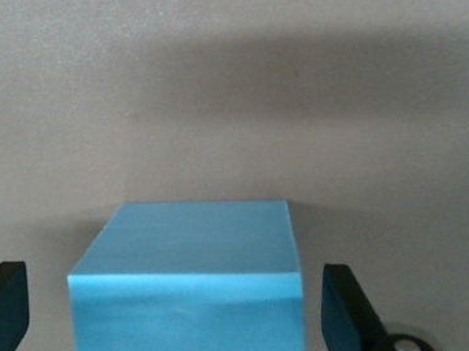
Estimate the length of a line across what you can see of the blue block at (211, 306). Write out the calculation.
Physical size ≈ 5.6 cm
Endpoints: (72, 310), (302, 305)
Size in pixels = sqrt((302 - 72)^2 + (310 - 305)^2) = 230 px
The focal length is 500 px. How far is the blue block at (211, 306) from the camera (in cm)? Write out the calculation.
Depth = focal length * physical size / size in pixels = 500 * 5.6 / 230 = 12.2 cm
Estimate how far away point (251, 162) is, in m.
0.181
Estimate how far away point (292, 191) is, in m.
0.182
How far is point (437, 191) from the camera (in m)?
0.178
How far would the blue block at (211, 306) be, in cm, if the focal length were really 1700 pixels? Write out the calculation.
Depth = focal length * physical size / size in pixels = 1700 * 5.6 / 230 = 41.4 cm
